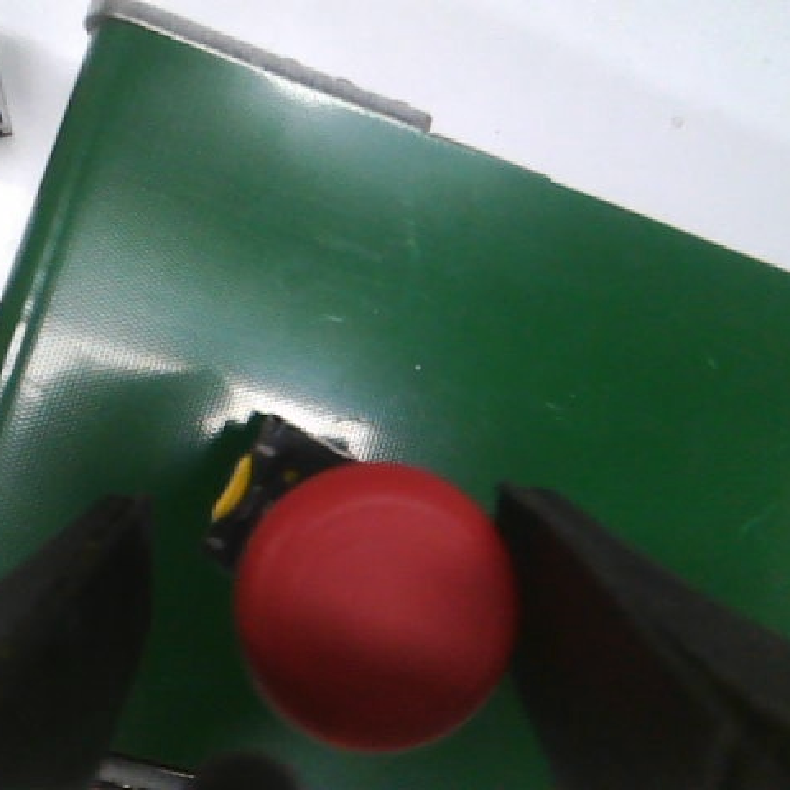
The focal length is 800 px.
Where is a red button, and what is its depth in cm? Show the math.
Pixel: (376, 599)
Edges: (376, 464), (376, 749)
Span in the image = 749 - 464 = 285 px
Physical span ≈ 3.6 cm
Depth = focal length * physical span / span in the image = 800 * 3.6 / 285 = 10.1 cm
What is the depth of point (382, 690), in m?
0.101
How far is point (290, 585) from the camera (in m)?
0.102
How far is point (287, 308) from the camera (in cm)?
18.2
